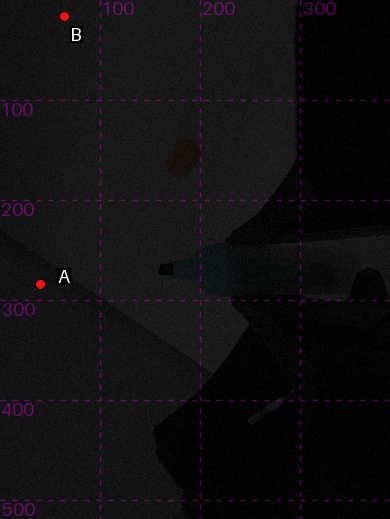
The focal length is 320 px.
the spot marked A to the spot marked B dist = 420 millimeters
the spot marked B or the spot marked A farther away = the spot marked A
